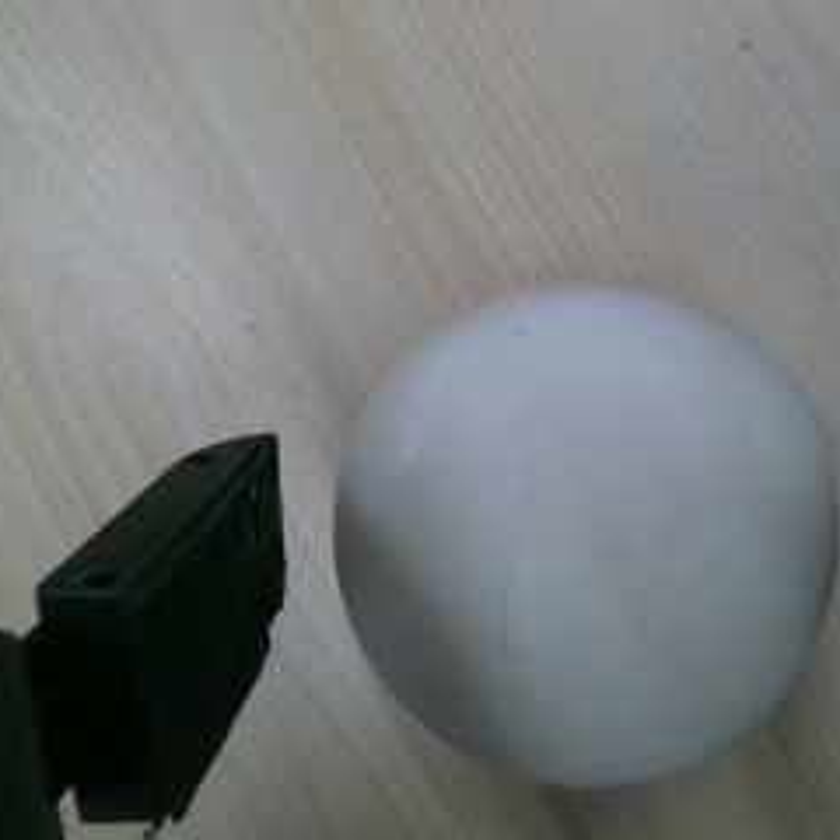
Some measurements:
Not the length, the width: how wide is the white ball @ column 589, row 509? Side to side, the width of the white ball @ column 589, row 509 is about 6.3 centimeters.
